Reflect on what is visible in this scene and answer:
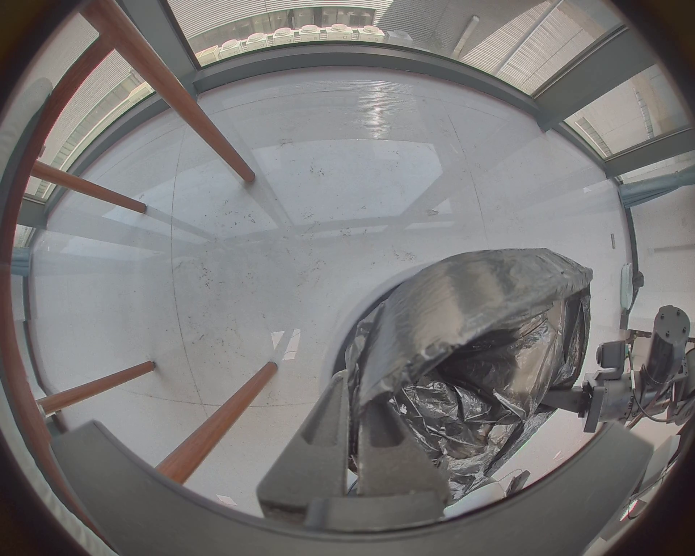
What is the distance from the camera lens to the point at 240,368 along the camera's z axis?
36.6 cm

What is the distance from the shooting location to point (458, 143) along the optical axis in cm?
41.9

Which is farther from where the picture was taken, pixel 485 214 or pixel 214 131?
pixel 485 214

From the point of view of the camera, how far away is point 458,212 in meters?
0.42

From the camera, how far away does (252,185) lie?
370 mm

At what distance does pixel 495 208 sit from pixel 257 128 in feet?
2.21

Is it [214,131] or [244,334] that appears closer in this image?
[214,131]

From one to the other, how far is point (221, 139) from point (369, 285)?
15.08 inches

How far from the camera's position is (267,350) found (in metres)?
0.37

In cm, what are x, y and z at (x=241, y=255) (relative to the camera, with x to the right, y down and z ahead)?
(-22.7, -4.9, 37.0)

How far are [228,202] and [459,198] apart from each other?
56.2 cm

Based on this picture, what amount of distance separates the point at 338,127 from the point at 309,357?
54.5cm

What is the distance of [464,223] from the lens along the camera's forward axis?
417mm

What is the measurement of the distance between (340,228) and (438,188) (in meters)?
0.27

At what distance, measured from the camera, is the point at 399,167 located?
40.2cm

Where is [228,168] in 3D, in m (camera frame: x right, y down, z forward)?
(-0.283, -0.263, 0.362)

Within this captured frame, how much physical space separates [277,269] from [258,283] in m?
0.05

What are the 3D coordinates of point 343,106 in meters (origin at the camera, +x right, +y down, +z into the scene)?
(-0.009, -0.454, 0.387)

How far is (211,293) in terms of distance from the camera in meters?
0.36

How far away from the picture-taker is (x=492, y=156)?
1.414 feet

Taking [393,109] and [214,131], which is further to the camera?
[393,109]
